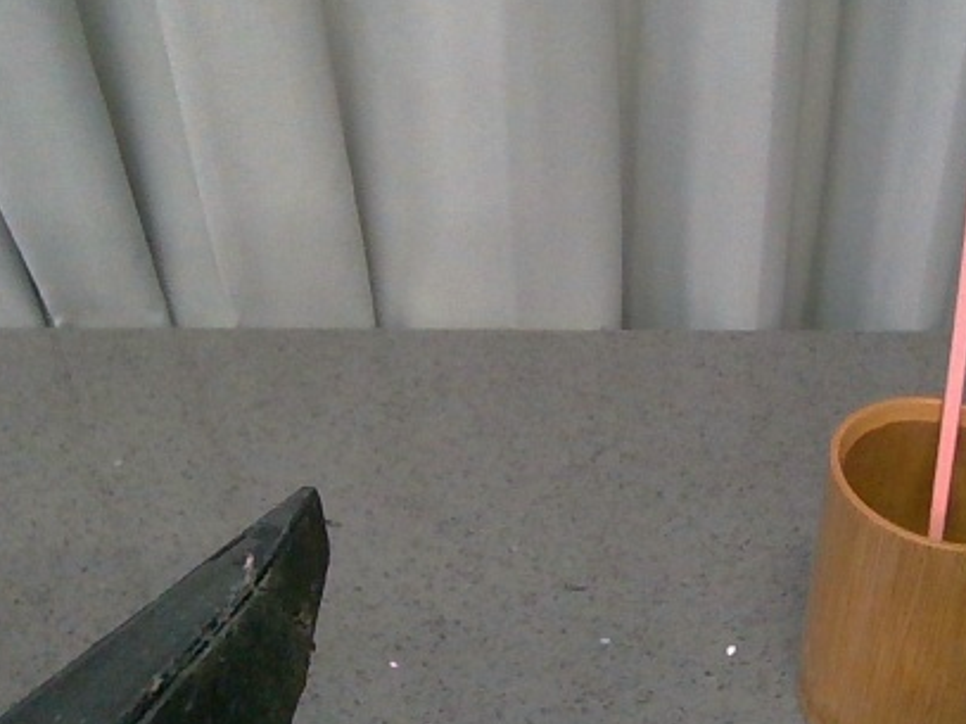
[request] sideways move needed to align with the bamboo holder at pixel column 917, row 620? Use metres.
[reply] 0.094 right
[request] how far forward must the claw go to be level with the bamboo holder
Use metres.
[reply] 0.150
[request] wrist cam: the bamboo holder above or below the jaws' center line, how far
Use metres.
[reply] 0.188 down
